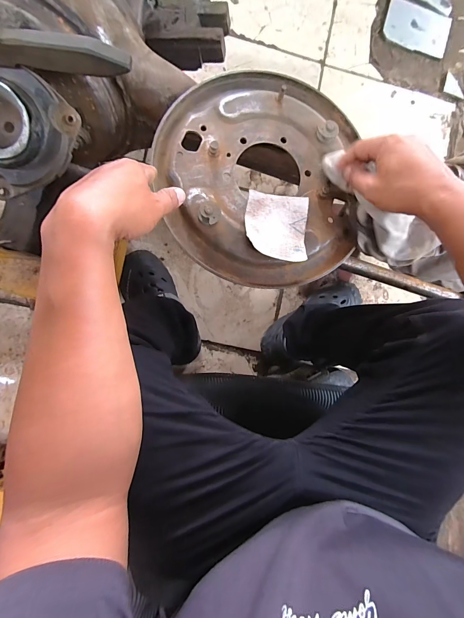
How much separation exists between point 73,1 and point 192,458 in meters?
0.511

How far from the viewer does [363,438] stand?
36.4cm

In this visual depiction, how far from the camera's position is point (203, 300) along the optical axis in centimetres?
74.7

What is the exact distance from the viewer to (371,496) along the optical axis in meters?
0.353

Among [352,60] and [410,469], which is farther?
[352,60]

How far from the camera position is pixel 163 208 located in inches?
11.21

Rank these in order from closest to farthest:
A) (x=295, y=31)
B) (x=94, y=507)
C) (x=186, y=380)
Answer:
(x=94, y=507) < (x=186, y=380) < (x=295, y=31)

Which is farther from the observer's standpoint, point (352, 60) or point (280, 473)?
point (352, 60)

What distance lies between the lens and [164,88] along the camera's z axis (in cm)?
40.4

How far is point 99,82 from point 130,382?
1.236ft

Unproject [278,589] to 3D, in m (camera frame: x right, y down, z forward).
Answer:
(0.036, 0.215, 0.231)

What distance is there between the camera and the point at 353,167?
14.20 inches

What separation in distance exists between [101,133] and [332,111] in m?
0.335

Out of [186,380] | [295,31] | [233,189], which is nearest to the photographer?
[233,189]

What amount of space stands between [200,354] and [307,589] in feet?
1.732

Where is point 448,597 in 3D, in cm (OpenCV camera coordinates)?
(14.1, 18.8, 19.6)

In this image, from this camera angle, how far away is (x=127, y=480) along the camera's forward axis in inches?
9.26

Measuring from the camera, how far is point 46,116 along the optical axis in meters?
0.338

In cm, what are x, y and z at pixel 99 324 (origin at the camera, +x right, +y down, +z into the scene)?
(-9.9, 1.1, 22.5)

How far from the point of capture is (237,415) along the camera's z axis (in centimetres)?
59.6

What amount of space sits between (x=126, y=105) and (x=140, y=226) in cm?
26.5

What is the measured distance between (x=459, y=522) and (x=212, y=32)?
117.1cm

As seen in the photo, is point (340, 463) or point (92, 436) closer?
point (92, 436)
